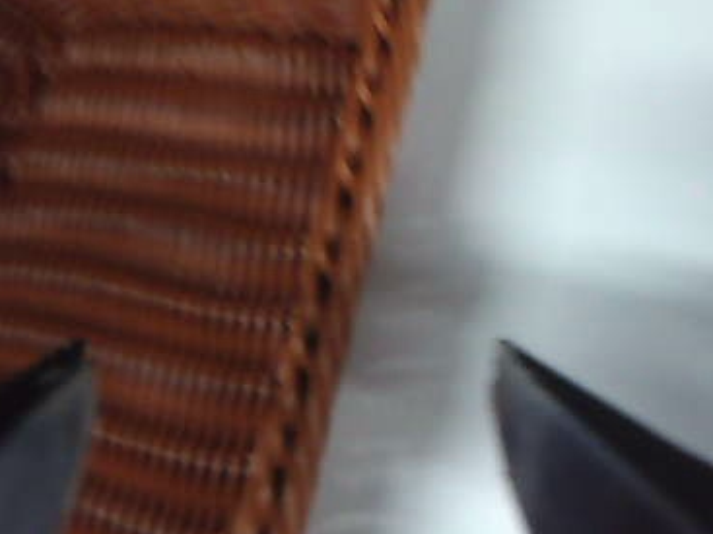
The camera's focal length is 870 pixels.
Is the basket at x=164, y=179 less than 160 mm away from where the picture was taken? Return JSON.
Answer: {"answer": false}
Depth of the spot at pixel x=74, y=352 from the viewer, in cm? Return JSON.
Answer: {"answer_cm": 12.1}
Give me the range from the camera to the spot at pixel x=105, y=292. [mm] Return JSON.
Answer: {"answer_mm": 291}
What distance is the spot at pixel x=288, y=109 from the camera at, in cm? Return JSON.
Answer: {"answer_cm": 28.4}
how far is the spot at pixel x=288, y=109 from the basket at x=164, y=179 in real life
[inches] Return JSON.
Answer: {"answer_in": 2.0}
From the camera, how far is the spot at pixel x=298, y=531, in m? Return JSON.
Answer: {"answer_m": 0.220}
